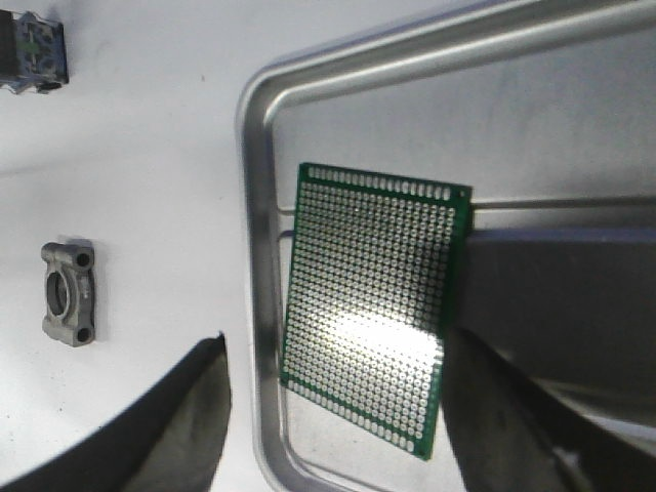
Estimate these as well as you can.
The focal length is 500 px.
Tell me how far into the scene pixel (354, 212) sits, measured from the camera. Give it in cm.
The camera is 15.7 centimetres from pixel (354, 212).

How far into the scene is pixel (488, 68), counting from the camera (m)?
About 0.128 metres.

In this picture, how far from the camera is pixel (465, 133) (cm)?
Roughly 13.3 centimetres.

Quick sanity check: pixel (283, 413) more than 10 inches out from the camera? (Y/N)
N.

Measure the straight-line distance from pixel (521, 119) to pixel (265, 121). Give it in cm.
Straight line: 8.7 centimetres.

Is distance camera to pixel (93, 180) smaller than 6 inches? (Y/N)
N.

